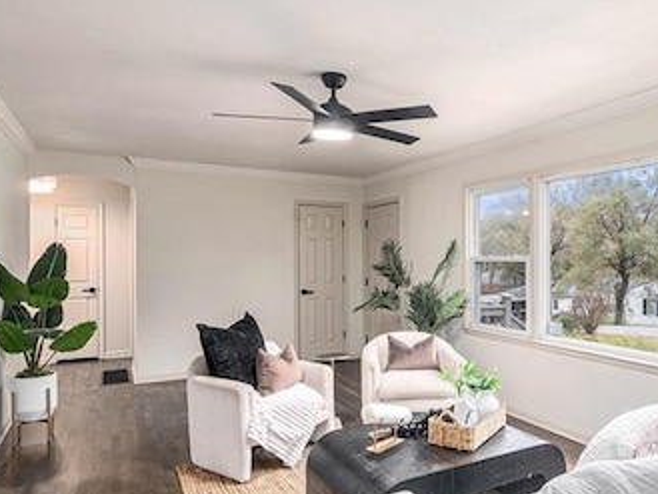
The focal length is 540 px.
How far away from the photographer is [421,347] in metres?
4.07

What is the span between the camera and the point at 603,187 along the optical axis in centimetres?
364

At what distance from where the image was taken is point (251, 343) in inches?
145

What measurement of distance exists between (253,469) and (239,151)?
9.82ft

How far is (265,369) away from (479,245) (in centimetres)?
235

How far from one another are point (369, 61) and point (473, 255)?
257 centimetres

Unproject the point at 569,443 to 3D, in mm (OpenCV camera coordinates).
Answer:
(1703, 1392, 3580)

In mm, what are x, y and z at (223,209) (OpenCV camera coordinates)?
(-1119, -414, 6381)

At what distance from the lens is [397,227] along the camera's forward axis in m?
6.22

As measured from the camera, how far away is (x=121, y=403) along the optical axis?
5.23 meters

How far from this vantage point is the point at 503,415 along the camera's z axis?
2722mm

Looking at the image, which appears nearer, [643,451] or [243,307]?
[643,451]

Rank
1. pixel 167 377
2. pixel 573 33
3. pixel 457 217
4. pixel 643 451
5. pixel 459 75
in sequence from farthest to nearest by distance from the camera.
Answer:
pixel 167 377 → pixel 457 217 → pixel 459 75 → pixel 573 33 → pixel 643 451

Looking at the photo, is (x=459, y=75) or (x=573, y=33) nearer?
(x=573, y=33)

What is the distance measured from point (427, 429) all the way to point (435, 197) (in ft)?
10.4

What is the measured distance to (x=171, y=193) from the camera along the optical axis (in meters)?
6.16

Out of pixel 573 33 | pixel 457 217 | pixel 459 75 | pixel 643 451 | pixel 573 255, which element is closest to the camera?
pixel 643 451

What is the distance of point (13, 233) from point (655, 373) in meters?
4.80

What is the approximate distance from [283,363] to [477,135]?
237 cm

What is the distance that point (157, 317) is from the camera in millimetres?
6118

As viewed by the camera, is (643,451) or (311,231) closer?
(643,451)

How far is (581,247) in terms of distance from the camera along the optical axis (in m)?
3.82

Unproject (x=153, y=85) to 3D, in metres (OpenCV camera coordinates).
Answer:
(-0.99, -0.95, 3.45)
